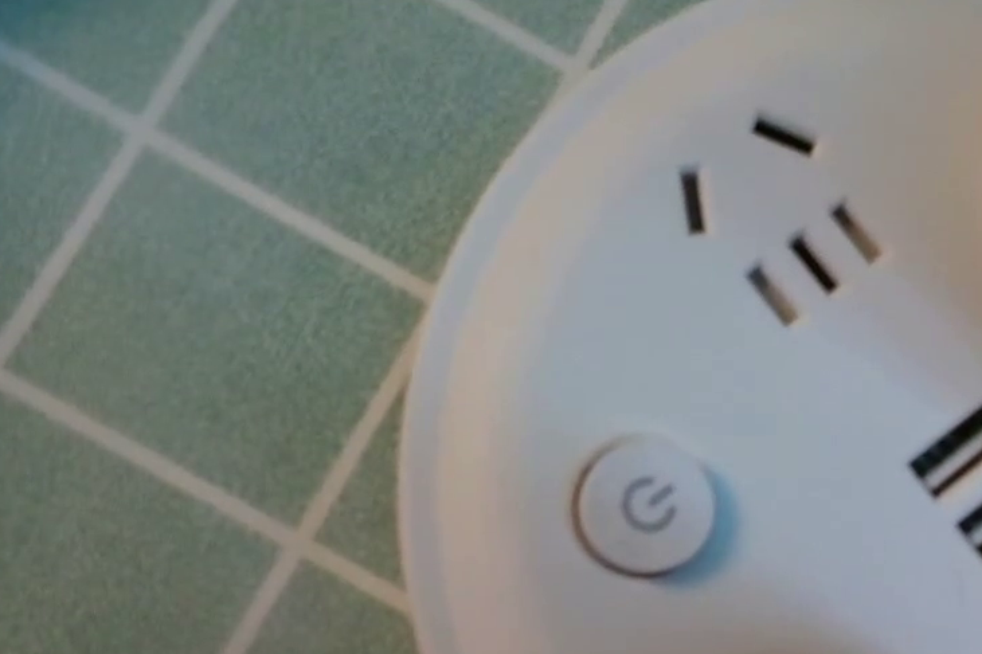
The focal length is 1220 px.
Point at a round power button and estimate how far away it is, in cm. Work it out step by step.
Location: (646, 493)
Edges: (588, 470), (703, 547)
Span in the image = sqrt((703 - 588)**2 + (547 - 470)**2) = 138 px
Actual span ~ 1.4 cm
Depth = focal length * actual span / span in the image = 1220 * 1.4 / 138 = 12.4 cm
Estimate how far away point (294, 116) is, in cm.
16.3
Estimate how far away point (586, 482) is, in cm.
12.6
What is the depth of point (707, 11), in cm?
13.6
